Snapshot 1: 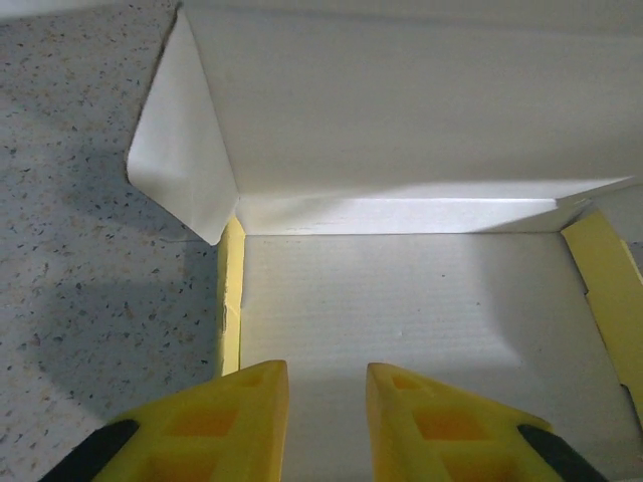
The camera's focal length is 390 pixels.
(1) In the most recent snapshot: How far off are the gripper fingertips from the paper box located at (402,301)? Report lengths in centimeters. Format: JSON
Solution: {"answer_cm": 12.0}
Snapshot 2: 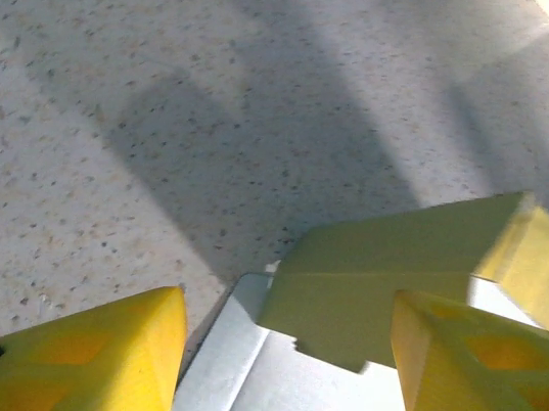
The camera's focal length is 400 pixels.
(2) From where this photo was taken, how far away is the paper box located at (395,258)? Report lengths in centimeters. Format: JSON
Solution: {"answer_cm": 13.9}
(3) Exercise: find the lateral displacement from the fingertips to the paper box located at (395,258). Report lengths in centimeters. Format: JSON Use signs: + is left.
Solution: {"left_cm": -3.8}
